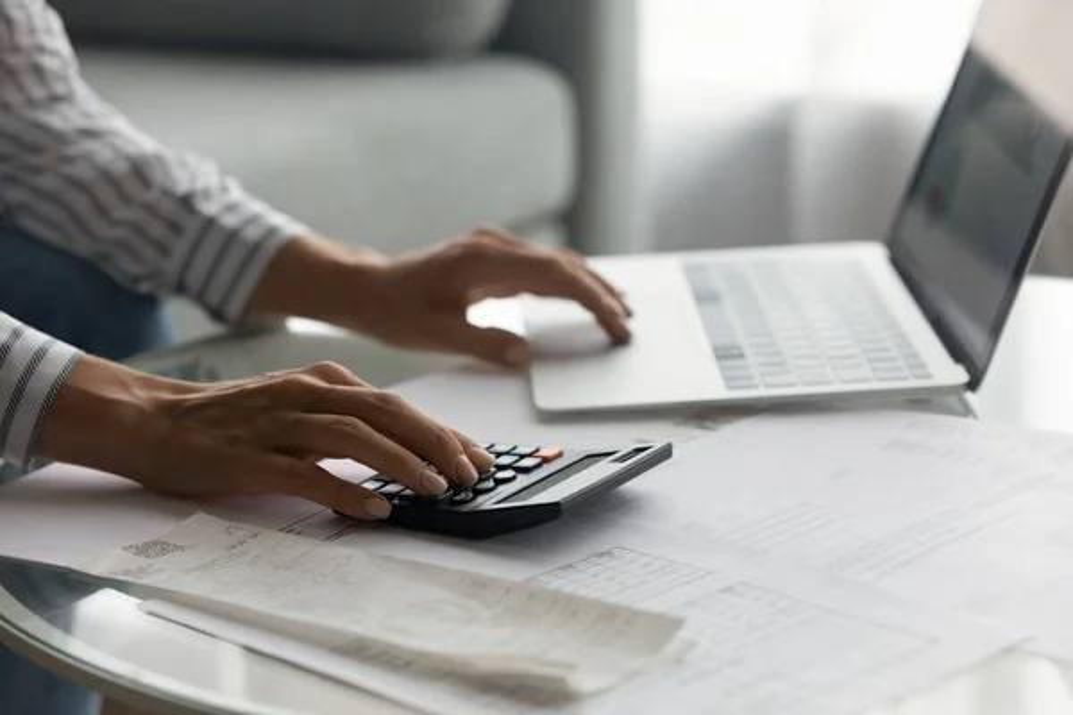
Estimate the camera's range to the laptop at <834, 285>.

1.31 m

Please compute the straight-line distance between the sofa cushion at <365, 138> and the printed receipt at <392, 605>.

1.00 m

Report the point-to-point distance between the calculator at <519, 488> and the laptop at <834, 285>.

0.35 m

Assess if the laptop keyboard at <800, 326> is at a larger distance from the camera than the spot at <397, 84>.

No

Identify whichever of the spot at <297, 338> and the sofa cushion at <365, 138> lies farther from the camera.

The sofa cushion at <365, 138>

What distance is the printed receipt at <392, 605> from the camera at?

0.94 m

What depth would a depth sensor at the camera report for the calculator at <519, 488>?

1.01 m

